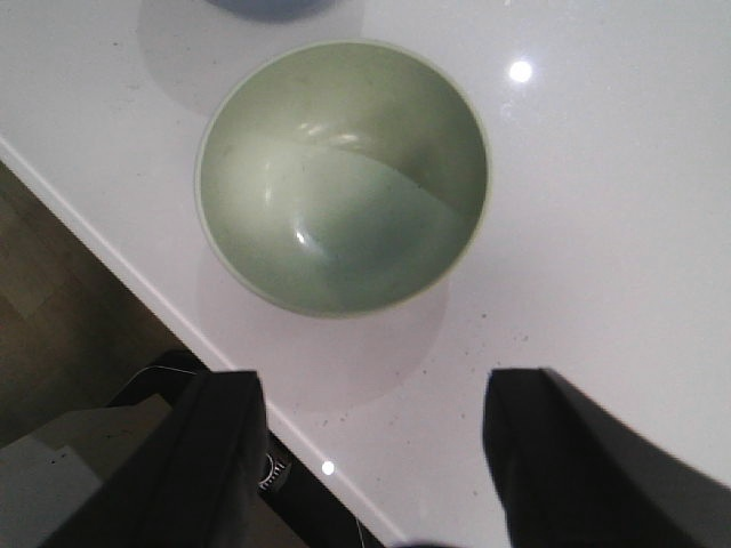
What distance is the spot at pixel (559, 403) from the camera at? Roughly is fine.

I'd say 10 cm.

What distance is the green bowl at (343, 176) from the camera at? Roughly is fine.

I'd say 30 cm.

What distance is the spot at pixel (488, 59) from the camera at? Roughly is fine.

I'd say 33 cm.

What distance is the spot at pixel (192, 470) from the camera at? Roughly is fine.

I'd say 8 cm.

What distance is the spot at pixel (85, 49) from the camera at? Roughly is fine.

I'd say 34 cm.

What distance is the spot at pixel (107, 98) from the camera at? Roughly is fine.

I'd say 33 cm.

